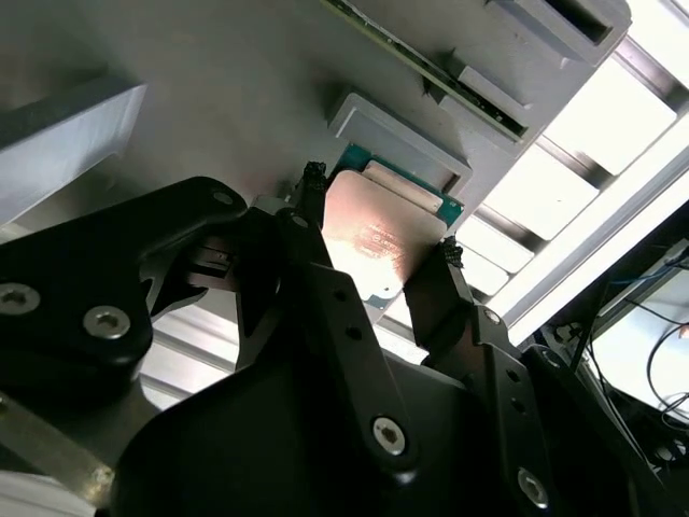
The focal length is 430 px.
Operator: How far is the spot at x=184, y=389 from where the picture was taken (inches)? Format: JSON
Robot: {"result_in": 10.6}
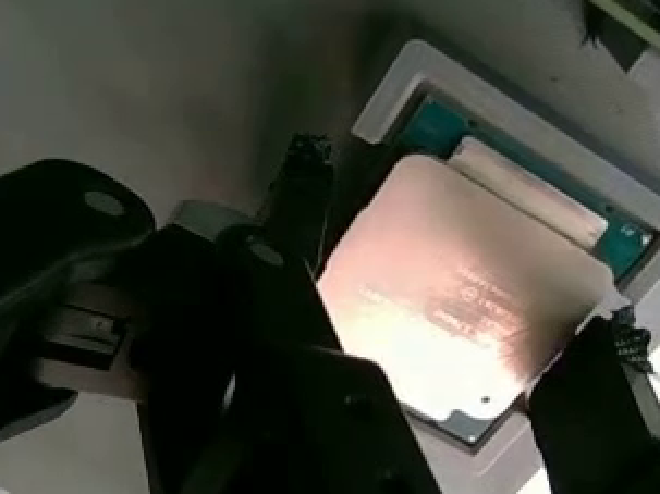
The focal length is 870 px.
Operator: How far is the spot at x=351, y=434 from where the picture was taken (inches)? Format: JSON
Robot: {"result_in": 3.3}
